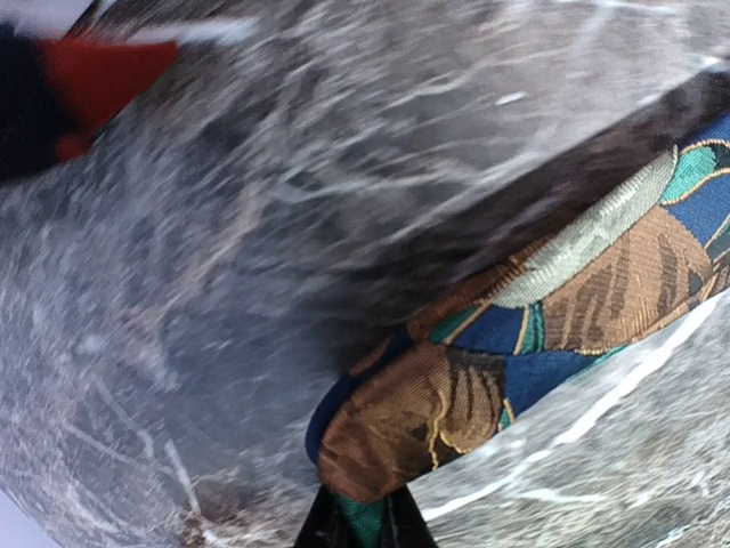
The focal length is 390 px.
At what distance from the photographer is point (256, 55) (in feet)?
0.22

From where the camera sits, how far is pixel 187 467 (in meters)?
0.12

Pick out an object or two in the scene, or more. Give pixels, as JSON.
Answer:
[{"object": "tie", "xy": [548, 297]}]

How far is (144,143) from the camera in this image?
0.08m

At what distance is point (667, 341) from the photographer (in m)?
0.08

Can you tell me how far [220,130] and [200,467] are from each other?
4.20 inches

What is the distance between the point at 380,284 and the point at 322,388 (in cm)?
3.2

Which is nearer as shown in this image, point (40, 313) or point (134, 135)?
point (134, 135)

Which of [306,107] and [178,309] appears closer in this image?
[306,107]

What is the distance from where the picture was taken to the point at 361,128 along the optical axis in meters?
0.07

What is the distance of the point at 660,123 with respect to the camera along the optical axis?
61 mm

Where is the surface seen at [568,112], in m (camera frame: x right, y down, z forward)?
(0.042, -0.032, 0.064)

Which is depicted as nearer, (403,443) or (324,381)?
(403,443)

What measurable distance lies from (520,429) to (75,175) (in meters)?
0.14

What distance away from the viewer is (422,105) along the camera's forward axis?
68 mm

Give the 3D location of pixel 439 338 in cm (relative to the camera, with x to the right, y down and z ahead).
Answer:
(1.6, 1.2, 7.1)

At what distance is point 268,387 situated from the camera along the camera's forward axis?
97 mm

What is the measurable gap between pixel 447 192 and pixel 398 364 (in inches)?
1.35
